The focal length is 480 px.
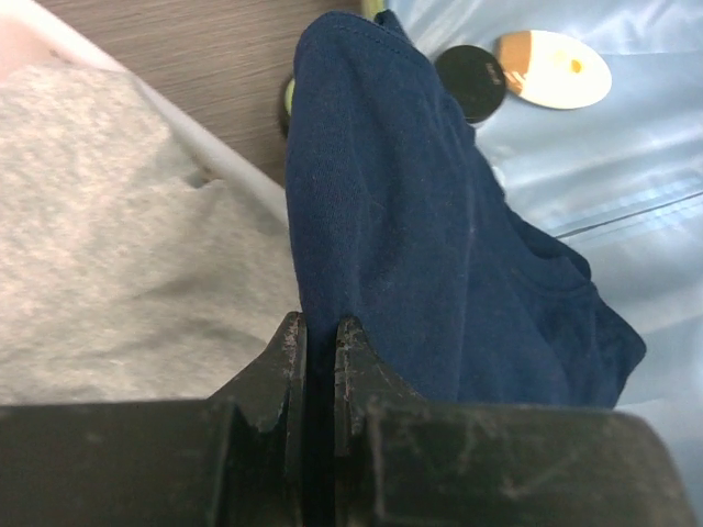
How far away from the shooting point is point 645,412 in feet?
1.25

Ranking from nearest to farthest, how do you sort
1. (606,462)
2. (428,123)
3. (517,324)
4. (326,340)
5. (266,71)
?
1. (606,462)
2. (326,340)
3. (428,123)
4. (517,324)
5. (266,71)

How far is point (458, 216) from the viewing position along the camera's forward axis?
0.18 m

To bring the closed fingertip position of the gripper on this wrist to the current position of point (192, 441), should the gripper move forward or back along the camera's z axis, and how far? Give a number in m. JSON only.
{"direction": "back", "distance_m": 0.117}

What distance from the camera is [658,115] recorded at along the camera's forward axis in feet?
1.33

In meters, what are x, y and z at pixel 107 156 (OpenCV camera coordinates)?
(-0.118, -0.052, 0.223)

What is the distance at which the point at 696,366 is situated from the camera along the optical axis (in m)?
0.38

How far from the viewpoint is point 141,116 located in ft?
0.76

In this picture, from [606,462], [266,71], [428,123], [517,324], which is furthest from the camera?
[266,71]

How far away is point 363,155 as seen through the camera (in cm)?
17.1

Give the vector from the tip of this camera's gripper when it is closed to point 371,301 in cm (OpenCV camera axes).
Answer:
(1.7, -0.6, 1.2)

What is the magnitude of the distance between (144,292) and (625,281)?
0.36m

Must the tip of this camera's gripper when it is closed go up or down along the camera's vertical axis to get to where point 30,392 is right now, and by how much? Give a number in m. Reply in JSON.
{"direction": "down", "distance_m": 0.043}

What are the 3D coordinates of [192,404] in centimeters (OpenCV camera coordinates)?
(-1.1, 1.0, 3.3)

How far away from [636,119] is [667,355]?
0.19 meters

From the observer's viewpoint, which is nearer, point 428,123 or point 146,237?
point 428,123

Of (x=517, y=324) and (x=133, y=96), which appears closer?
(x=133, y=96)

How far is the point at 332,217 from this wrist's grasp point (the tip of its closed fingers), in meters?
0.03

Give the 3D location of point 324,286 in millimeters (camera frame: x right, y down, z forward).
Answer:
(-8, 6, 136)

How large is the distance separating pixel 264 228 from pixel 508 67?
25.8cm

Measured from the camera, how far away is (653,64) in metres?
0.42

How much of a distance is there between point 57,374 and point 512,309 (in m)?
0.24

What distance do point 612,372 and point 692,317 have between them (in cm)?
9.9

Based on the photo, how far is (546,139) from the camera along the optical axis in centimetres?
39.0

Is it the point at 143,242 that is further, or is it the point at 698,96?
the point at 698,96

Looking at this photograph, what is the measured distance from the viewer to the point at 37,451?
0.03 metres

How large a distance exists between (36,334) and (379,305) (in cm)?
16.6
